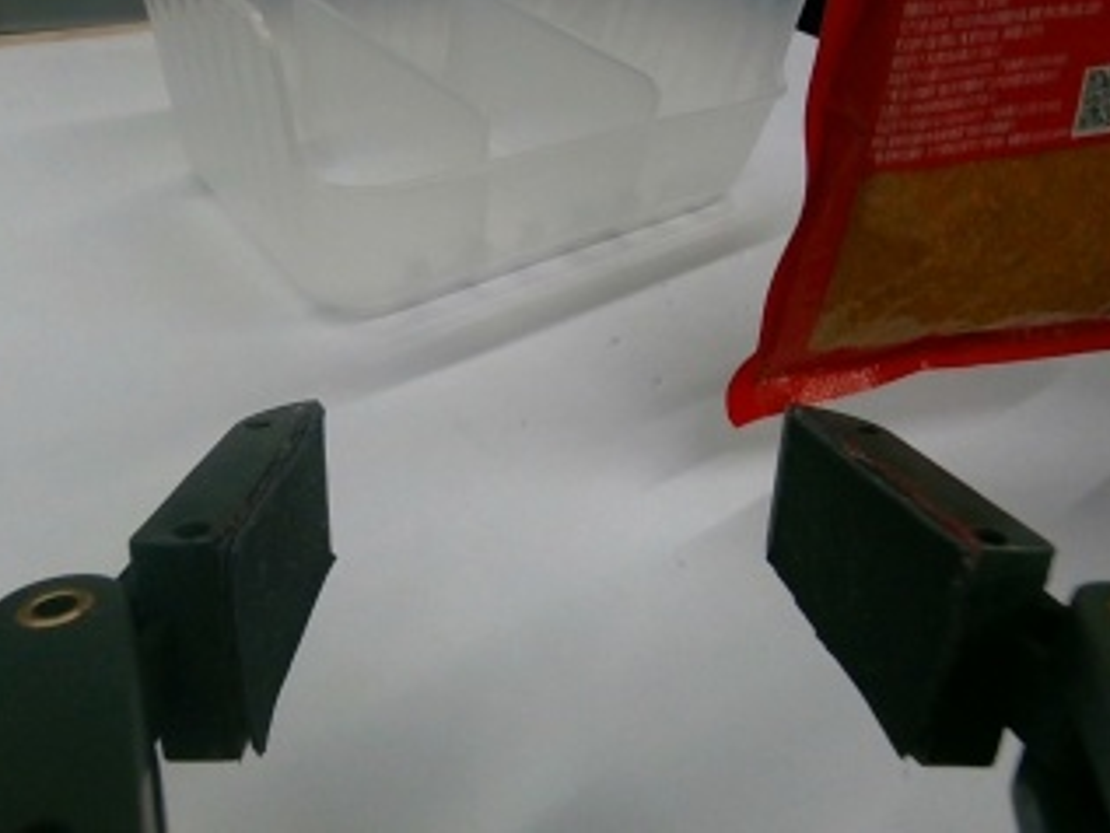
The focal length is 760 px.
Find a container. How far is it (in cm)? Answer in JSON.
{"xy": [474, 134], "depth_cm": 23.9}
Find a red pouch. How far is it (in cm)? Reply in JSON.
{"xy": [992, 166], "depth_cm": 17.2}
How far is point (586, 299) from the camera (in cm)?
27.8
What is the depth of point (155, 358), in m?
0.230
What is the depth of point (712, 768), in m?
0.162
